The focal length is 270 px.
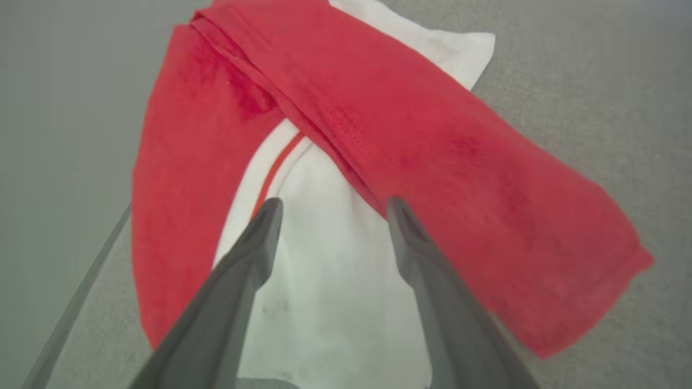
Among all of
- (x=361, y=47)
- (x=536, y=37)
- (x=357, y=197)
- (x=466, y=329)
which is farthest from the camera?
(x=536, y=37)

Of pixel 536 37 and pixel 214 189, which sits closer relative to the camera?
pixel 214 189

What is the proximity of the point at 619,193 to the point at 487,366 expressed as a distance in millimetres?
159

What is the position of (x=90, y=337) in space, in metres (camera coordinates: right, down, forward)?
(-0.162, 0.098, 0.159)

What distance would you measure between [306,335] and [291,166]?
0.08 meters

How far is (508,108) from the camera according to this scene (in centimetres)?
16.5

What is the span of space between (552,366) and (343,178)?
0.13 m

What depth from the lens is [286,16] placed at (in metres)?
0.16

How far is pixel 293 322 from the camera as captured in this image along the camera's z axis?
4.85 inches

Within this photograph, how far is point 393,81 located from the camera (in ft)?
0.46

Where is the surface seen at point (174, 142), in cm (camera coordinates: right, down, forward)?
(-9.8, -2.5, 15.2)

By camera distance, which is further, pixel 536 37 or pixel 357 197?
pixel 536 37

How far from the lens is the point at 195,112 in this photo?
0.15m

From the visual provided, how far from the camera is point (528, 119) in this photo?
0.528 feet

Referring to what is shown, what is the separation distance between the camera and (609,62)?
0.577ft

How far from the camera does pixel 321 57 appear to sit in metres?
0.15

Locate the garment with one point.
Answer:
[432,162]

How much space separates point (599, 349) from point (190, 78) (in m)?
0.26
